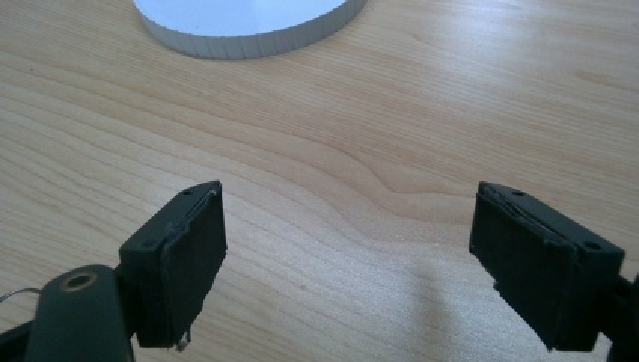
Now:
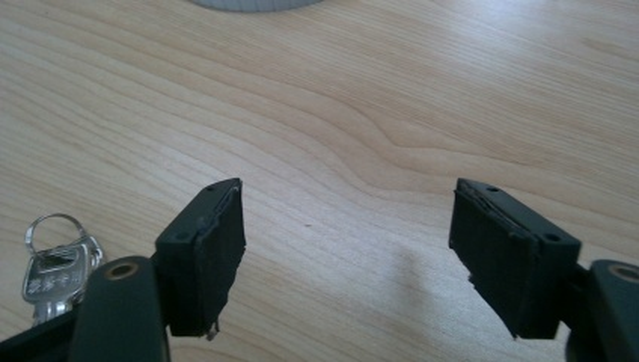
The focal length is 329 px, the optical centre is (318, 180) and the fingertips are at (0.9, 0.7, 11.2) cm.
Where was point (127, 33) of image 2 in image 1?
[112, 86]
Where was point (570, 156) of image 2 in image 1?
[579, 194]
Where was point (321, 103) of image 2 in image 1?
[312, 149]
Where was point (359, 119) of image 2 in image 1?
[353, 165]
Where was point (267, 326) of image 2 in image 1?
out of view
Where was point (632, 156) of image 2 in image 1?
out of view
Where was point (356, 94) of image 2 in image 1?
[348, 138]
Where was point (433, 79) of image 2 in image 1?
[427, 119]
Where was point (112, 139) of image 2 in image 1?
[92, 198]
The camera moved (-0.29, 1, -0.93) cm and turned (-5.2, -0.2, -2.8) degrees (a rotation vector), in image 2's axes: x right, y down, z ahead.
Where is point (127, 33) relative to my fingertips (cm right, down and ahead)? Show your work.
Match in image 1: (112, 86)
Lens distortion: small
Corrected for the turn = (112, 86) rotated by (5.2, 0.2, 2.8) degrees = (113, 43)
Disparity in x = 113 - 127 = -14 px
Pixels from centre = 113 - 318 = -205 px
Depth = (focal length * move right - pixels from centre * move ahead) / disparity = (329 * (-0.29) - (-205) * (-0.93)) / (-14) = (-95.41 - 190.65) / (-14) = -286.06 / (-14) = 20.4 cm
Right of the camera: about -12.0 cm
Down from the camera: about -9.2 cm
Offset = (right, down, depth) - fingertips = (-12.0, -9.2, 20.4) - (0.9, 0.7, 11.2) = (-12.9, -9.9, 9.2) cm
Would closing now pinch that exact spot? no
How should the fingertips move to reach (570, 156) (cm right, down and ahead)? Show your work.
Match in image 1: (579, 194)
Lens distortion: small
Corrected for the turn = (579, 194) rotated by (5.2, 0.2, 2.8) degrees = (580, 177)
Disparity in y = 177 - 156 = 21 px
Pixels from centre = 177 - 180 = -3 px
Depth = (focal length * move down - pixels from centre * move ahead) / disparity = (329 * 1 - (-3) * (-0.93)) / 21 = (329 - 2.79) / 21 = 326.21 / 21 = 15.5 cm
Right of the camera = (x - centre x) * depth / focal length = (570 - 318) * 15.5 / 329 = 11.9 cm
Down from the camera = (y - centre y) * depth / focal length = (156 - 180) * 15.5 / 329 = -1.1 cm
Offset = (right, down, depth) - fingertips = (11.9, -1.1, 15.5) - (0.9, 0.7, 11.2) = (11.0, -1.8, 4.3) cm
Would closing now pinch that exact spot? no
